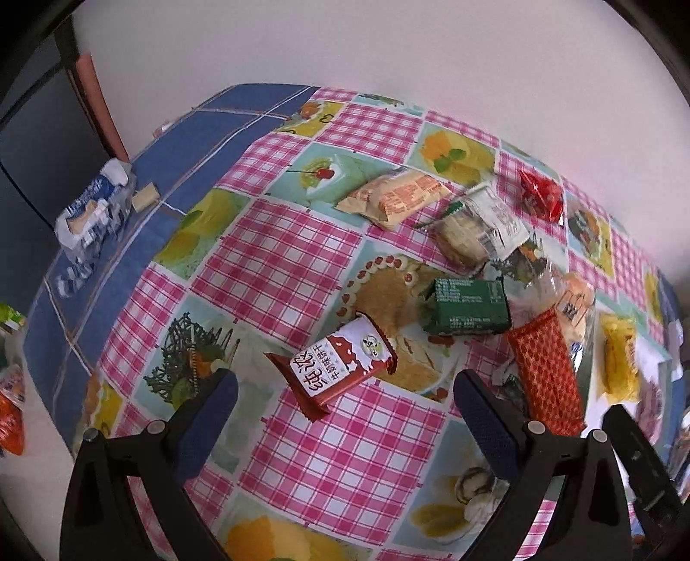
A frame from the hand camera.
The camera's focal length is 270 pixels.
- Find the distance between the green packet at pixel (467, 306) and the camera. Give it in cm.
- About 19.2 cm.
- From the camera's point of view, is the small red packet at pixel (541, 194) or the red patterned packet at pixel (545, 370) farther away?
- The small red packet.
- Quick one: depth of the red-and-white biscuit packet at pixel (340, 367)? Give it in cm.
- About 17.3 cm.
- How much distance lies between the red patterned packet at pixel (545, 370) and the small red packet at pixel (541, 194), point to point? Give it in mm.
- About 206 mm.
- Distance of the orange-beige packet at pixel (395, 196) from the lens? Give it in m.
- About 0.223 m.
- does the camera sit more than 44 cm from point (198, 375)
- No.
